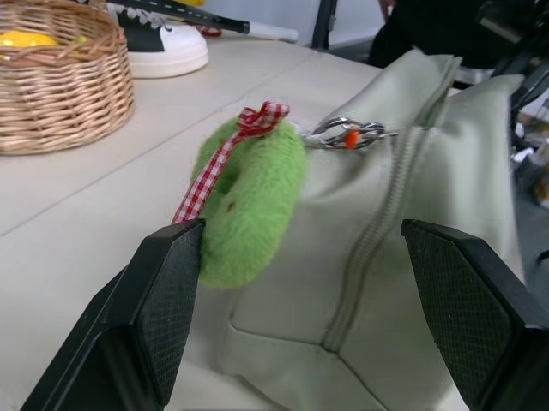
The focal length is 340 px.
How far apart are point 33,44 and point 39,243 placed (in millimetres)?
259

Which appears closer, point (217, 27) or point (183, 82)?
point (183, 82)

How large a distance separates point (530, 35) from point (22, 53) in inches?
14.96

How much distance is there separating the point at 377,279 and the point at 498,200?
0.152 feet

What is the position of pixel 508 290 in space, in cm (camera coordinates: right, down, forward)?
(4.4, 1.5, 6.3)

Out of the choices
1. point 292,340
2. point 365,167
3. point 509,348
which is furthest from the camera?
point 292,340

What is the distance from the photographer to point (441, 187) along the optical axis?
0.109 meters

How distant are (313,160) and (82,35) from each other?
43.0 cm

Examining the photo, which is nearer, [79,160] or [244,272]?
[244,272]

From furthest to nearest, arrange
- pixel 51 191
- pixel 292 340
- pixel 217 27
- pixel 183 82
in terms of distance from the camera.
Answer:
pixel 217 27 > pixel 183 82 > pixel 51 191 > pixel 292 340

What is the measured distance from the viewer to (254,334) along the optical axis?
14.7cm

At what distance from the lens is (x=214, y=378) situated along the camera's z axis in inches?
7.25

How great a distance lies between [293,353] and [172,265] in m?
0.091

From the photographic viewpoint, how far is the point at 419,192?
112 millimetres

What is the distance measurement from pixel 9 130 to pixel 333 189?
1.026 ft

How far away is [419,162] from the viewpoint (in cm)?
11.2

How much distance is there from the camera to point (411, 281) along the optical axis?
0.112m

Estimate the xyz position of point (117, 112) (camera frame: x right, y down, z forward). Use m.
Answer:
(-0.169, -0.105, 0.360)

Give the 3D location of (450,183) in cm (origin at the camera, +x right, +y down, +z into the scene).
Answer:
(5.7, -0.8, 10.8)

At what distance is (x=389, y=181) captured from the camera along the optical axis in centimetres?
11.4

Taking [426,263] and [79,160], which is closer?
[426,263]

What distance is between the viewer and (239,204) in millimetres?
100

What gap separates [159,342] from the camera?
0.217 feet
